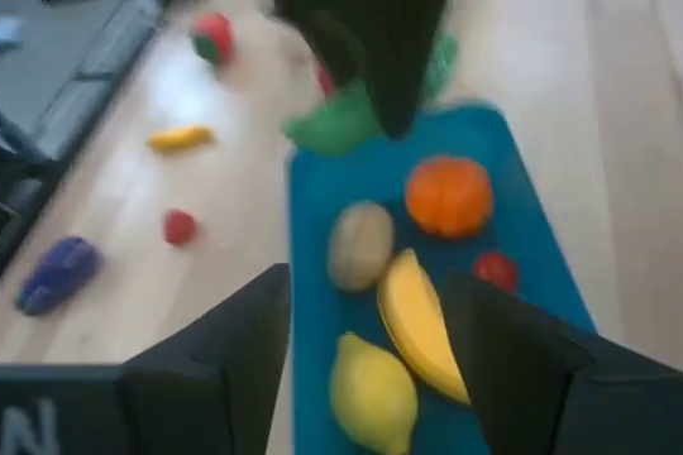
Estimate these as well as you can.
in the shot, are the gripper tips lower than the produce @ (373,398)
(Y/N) N
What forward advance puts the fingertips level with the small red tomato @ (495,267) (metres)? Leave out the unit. 0.117
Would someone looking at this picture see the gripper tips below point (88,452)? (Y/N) N
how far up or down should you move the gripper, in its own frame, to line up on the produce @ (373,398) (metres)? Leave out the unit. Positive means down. 0.092
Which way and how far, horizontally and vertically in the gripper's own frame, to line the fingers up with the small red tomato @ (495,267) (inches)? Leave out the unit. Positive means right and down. [3.4, 1.9]
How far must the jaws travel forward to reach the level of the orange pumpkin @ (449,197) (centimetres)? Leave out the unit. 13.6
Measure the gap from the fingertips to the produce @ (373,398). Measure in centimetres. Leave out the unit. 11.1
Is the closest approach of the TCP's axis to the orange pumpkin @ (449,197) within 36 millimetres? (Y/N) N
